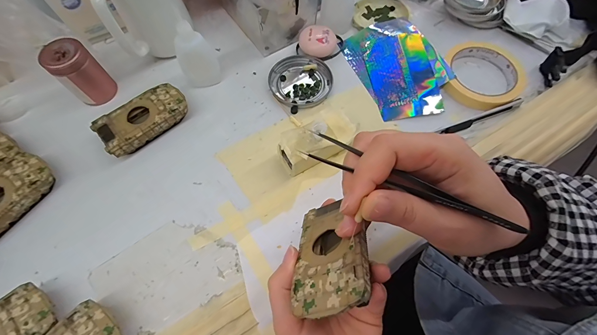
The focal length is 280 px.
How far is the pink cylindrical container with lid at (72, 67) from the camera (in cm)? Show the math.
Edge pixels: (48, 42), (112, 99)
Physical span ≈ 9.8 cm
Span in the image = sqrt((112 - 48)^2 + (99 - 42)^2) = 86 px
Distance from the camera = focal length * physical span / span in the image = 280 * 9.8 / 86 = 31.9 cm
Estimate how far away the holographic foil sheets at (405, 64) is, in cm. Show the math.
Edge pixels: (374, 23), (431, 115)
Physical span ≈ 13.8 cm
Span in the image = sqrt((431 - 374)^2 + (115 - 23)^2) = 108 px
Distance from the camera = focal length * physical span / span in the image = 280 * 13.8 / 108 = 35.8 cm
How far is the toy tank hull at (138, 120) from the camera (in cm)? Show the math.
Edge pixels: (102, 142), (184, 96)
Physical span ≈ 10.9 cm
Span in the image = sqrt((184 - 102)^2 + (142 - 96)^2) = 94 px
Distance from the camera = focal length * physical span / span in the image = 280 * 10.9 / 94 = 32.5 cm
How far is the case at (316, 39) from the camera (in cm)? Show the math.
Edge pixels: (298, 41), (338, 41)
Physical span ≈ 5.3 cm
Span in the image = 338 - 298 = 40 px
Distance from the camera = focal length * physical span / span in the image = 280 * 5.3 / 40 = 37.1 cm
